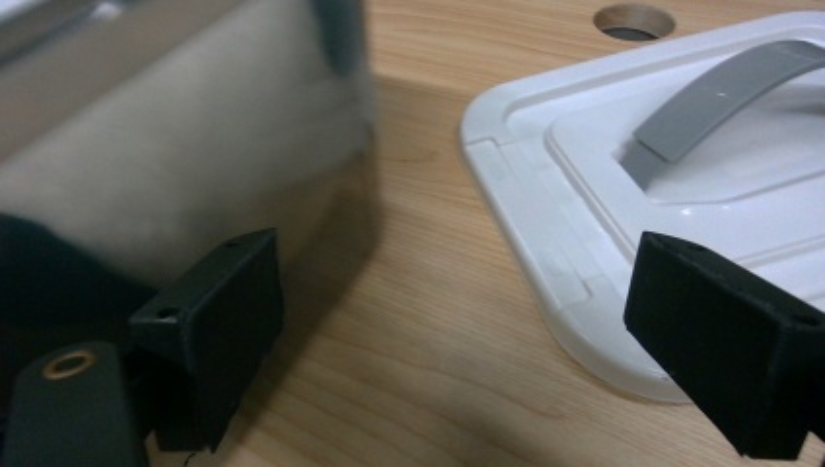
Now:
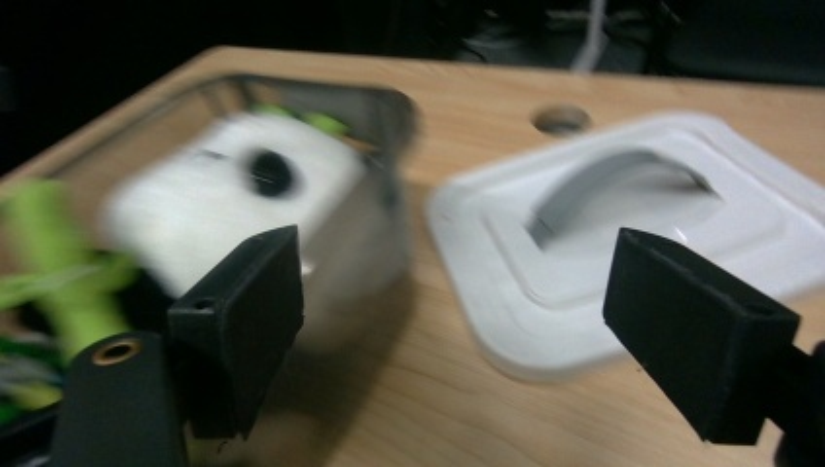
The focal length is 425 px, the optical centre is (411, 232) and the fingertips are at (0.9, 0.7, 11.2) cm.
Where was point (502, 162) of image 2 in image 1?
[568, 67]
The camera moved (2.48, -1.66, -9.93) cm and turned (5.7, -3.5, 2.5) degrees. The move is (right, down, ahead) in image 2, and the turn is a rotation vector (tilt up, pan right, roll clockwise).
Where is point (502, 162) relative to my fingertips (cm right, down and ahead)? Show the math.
Same point in image 1: (568, 67)
Lens distortion: small
With the camera's turn undone = (568, 67) rotated by (-5.7, 3.5, -2.5) degrees = (586, 104)
Shift in x = 586 − 502 = 84 px
Pixels from centre = 586 − 411 = 175 px
Depth = (focal length × move right − pixels from centre × move ahead) / shift = (425 × 2.48 − 175 × (-9.93)) / 84 = (1054 − (-1737.75)) / 84 = 2791.75 / 84 = 33.2 cm
Right of the camera = (x − centre x) × depth / focal length = (502 − 411) × 33.2 / 425 = 7.1 cm
Down from the camera = (y − centre y) × depth / focal length = (162 − 232) × 33.2 / 425 = -5.5 cm
Offset = (right, down, depth) − fingertips = (7.1, -5.5, 33.2) − (0.9, 0.7, 11.2) = (6.2, -6.2, 22.0) cm
Between the fingers? no
